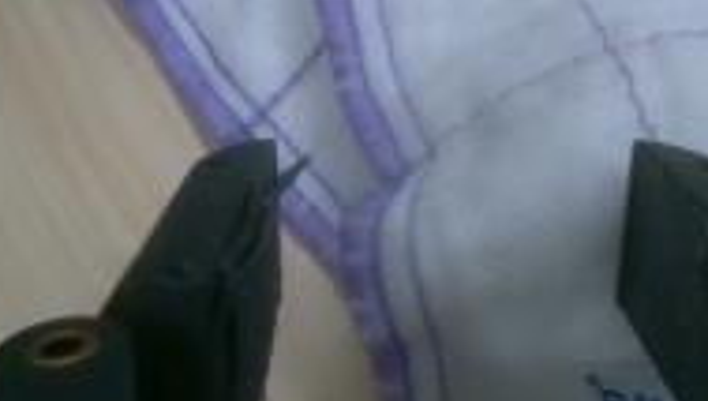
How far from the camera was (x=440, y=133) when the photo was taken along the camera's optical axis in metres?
0.140

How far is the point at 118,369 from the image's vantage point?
0.066 meters

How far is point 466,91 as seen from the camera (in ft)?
0.470

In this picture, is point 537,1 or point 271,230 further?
point 537,1

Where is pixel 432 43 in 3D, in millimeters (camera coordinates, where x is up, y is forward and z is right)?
(29, 149, 15)

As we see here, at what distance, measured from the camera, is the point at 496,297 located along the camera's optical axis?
0.418 feet

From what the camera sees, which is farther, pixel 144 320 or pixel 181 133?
pixel 181 133

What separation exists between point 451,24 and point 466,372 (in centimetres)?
6.2

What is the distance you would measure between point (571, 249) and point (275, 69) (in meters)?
0.085

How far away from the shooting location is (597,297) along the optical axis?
11.0 cm

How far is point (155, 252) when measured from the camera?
77mm

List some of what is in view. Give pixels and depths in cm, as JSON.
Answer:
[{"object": "cloth", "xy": [522, 73], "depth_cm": 13.9}]

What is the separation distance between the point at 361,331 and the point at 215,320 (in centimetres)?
8.0

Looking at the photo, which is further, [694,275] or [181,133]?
[181,133]

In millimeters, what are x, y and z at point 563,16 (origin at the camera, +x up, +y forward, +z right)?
(33, 142, 37)

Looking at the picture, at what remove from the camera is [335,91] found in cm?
15.3

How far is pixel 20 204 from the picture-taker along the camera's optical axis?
0.165 meters

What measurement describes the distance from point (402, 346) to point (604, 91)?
0.054 meters
